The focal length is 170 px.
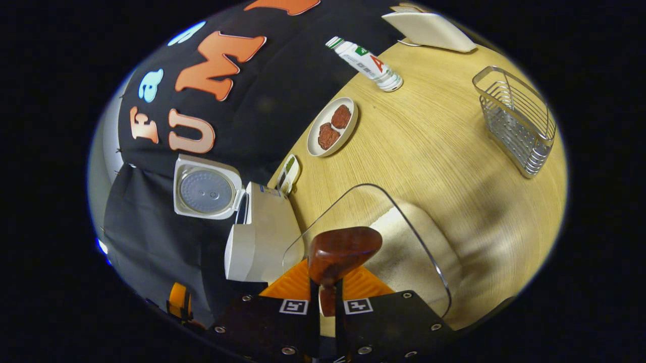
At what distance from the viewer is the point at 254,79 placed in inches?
17.53

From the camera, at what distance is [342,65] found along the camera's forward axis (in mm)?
453

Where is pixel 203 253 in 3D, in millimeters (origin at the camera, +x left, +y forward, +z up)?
(879, 825, -572)

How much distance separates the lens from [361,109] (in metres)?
0.354

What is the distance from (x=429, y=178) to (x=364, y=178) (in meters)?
0.125

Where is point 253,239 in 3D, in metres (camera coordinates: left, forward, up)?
(0.133, 0.265, -0.116)

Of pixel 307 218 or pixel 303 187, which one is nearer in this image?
pixel 307 218

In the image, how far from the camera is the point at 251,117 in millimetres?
584

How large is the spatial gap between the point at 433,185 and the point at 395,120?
160 mm

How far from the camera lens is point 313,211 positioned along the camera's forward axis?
0.397 meters

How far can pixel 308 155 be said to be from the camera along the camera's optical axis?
52.6cm

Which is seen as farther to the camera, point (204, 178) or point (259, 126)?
point (259, 126)

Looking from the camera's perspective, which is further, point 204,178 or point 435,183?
point 204,178

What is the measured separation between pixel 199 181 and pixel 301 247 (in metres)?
0.366

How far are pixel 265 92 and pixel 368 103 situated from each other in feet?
1.381

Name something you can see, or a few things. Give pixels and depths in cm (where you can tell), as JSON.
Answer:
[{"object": "small seasoning dish", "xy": [287, 173], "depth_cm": 59.3}, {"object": "toaster", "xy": [429, 30]}, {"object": "wire chopstick holder", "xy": [517, 121]}, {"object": "table", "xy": [454, 151], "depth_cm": 15.7}, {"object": "dark wooden spoon", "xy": [343, 248]}, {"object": "rice cooker", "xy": [262, 237], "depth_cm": 27.8}]

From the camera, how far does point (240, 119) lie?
57.7 cm

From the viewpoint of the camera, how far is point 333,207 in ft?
1.105
